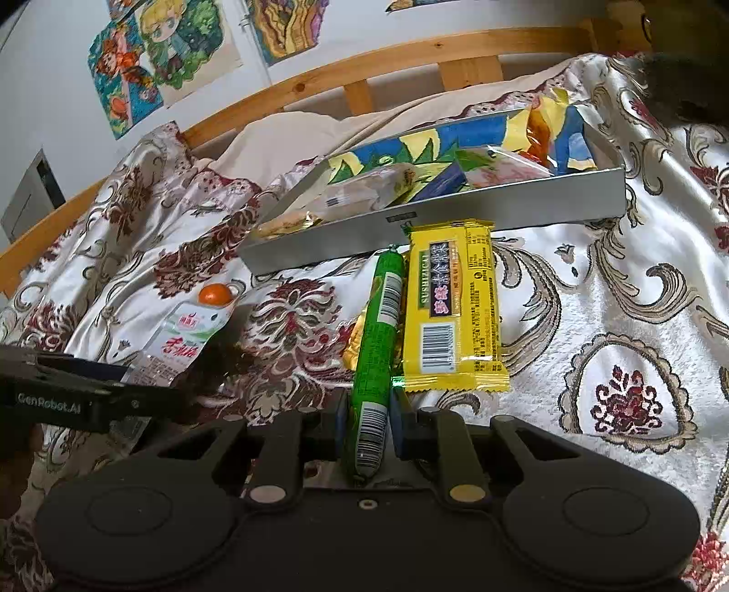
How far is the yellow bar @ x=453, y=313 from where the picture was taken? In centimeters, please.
17.3 cm
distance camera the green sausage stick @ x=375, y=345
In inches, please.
6.7 in
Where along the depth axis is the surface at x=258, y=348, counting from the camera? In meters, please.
0.232 m
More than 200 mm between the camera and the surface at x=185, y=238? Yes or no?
Yes
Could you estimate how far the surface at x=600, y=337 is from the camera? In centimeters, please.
14.0 cm
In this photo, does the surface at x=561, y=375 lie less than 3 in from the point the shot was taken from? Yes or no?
No
